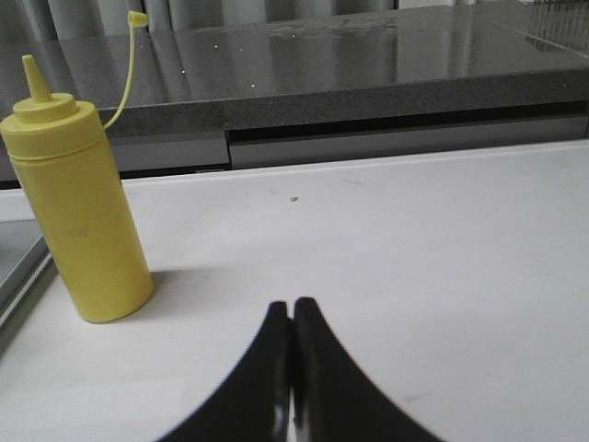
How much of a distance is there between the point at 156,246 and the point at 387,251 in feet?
0.752

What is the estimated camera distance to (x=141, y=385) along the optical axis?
1.022 feet

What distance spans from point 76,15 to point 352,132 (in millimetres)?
855

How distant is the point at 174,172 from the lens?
61.7cm

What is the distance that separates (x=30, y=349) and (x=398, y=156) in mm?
458

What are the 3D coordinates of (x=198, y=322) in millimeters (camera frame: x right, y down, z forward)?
(-74, 88, 358)

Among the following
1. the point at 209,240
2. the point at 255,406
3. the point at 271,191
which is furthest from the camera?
the point at 271,191

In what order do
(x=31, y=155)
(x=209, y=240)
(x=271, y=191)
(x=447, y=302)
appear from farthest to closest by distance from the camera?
(x=271, y=191)
(x=209, y=240)
(x=447, y=302)
(x=31, y=155)

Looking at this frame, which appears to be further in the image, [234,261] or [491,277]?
[234,261]

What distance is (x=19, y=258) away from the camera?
0.393 metres

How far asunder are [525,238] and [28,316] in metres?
0.437

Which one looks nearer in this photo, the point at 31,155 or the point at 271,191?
the point at 31,155

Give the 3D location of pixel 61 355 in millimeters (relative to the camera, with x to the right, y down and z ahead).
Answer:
(-172, 108, 340)

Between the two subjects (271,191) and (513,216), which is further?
(271,191)

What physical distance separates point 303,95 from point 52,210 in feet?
1.061

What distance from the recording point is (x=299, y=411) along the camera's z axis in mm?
94

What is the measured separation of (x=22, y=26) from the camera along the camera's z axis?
3.619 ft

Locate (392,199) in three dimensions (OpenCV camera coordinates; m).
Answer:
(0.111, -0.012, 0.498)

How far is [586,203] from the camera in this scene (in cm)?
45.8

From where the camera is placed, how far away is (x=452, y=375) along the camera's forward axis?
0.972 ft

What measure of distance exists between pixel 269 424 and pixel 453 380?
10.40 inches

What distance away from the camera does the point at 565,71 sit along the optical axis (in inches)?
20.93

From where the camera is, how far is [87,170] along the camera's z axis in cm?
30.7
